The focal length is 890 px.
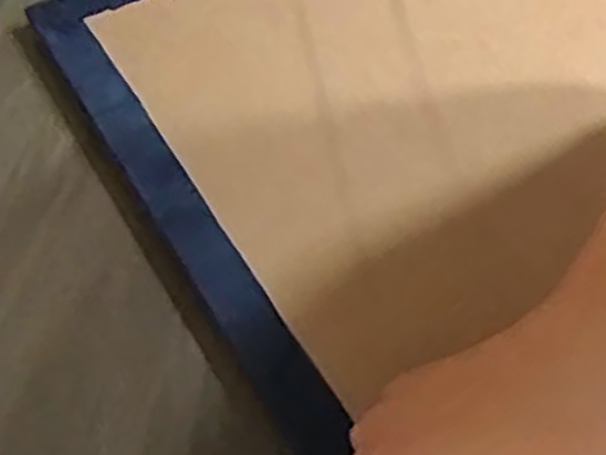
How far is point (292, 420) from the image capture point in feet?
1.180

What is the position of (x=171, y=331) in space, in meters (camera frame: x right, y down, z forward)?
(-0.055, 0.043, 0.382)

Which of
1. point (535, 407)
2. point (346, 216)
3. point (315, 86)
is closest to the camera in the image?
point (535, 407)

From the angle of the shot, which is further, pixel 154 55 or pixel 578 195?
pixel 154 55

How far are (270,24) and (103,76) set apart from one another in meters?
0.099

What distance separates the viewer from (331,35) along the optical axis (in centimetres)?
49.1

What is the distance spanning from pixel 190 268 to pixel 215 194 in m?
0.043

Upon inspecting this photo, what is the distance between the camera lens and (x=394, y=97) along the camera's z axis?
0.470 metres

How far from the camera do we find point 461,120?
0.462 m

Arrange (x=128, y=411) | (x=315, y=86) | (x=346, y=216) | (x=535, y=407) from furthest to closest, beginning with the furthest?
(x=315, y=86) → (x=346, y=216) → (x=128, y=411) → (x=535, y=407)

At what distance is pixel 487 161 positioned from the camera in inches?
17.48

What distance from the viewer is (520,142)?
0.452 meters

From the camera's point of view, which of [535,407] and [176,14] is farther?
[176,14]

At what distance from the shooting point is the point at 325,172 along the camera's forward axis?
1.433ft

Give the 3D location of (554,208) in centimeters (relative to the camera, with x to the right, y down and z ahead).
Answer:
(12.0, -0.9, 42.0)

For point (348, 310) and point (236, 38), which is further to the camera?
point (236, 38)

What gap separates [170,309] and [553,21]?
0.282 m

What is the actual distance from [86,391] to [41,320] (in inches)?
1.53

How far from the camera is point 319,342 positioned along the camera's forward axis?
1.233 feet

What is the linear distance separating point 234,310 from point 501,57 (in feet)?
0.715

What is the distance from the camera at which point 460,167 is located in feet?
1.446

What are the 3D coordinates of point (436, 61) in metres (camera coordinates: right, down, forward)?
(0.074, -0.092, 0.484)

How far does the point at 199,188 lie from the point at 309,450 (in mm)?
138
